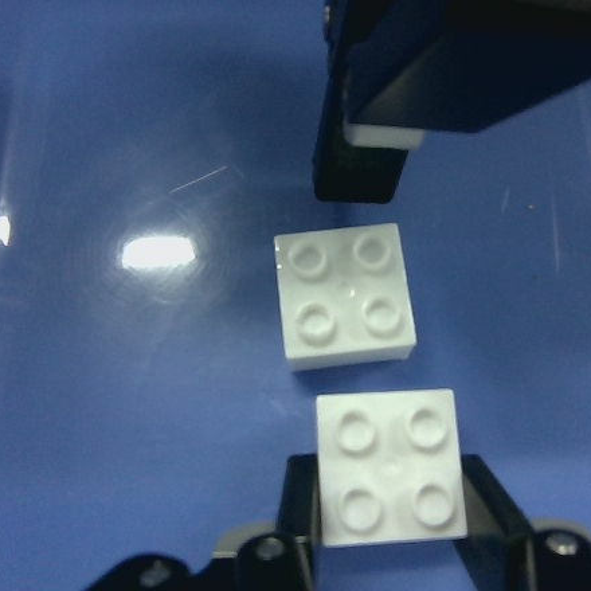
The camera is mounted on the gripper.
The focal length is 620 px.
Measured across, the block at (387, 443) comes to 3.1 cm.
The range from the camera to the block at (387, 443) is 13.7 cm.
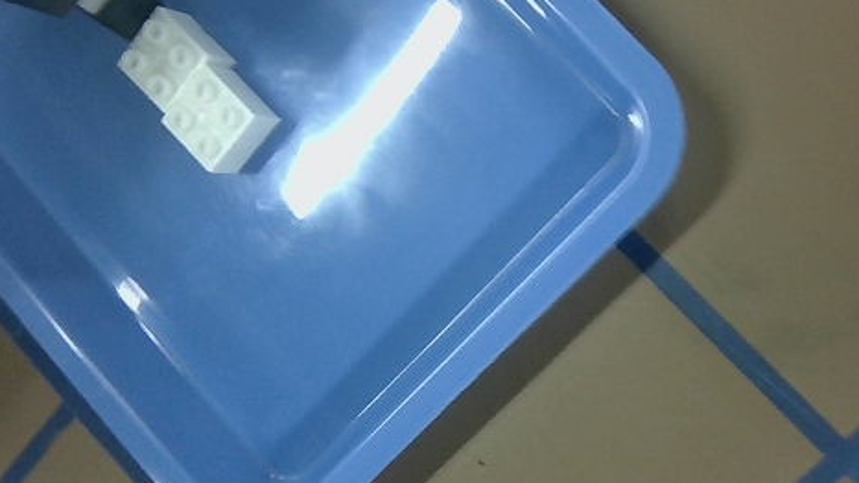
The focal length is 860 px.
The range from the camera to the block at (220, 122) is 35.0 cm.
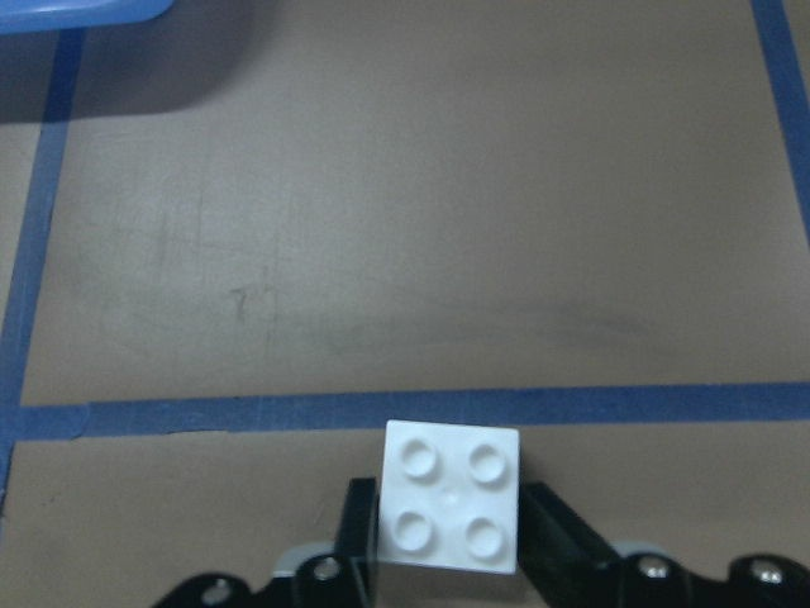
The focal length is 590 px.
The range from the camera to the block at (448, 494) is 13.6 cm.
